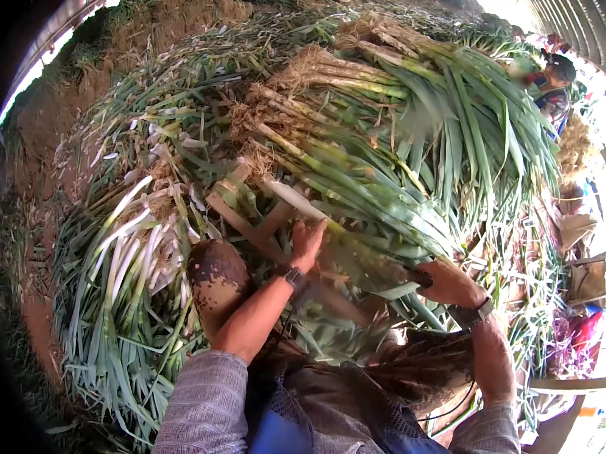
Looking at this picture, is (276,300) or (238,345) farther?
(276,300)

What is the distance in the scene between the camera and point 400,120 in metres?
0.549

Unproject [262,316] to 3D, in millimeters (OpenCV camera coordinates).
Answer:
(-75, 155, 384)

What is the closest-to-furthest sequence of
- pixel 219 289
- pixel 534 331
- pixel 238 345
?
pixel 238 345 < pixel 219 289 < pixel 534 331

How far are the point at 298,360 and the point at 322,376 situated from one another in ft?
0.200

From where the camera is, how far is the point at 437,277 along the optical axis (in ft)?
1.198

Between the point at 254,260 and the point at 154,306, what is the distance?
0.459 meters

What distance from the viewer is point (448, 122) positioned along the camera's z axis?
1.525 ft

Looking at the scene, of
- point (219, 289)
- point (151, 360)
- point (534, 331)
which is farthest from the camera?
point (534, 331)

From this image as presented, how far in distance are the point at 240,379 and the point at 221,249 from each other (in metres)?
0.232

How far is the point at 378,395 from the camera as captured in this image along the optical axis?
0.954ft

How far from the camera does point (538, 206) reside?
3.739ft

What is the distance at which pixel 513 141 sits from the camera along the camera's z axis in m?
0.368

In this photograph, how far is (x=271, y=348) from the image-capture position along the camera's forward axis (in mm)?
434

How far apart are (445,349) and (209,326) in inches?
18.83

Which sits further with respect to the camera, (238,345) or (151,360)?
(151,360)

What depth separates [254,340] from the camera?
1.173ft

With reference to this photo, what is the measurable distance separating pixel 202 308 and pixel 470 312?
481 millimetres

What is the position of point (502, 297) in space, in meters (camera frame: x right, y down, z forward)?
(1.009, 0.369, 0.824)

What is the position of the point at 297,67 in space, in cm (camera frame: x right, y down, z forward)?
(-3.2, -45.8, 55.8)

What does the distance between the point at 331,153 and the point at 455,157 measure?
34.0cm

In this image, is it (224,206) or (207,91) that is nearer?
(224,206)

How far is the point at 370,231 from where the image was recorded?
528mm
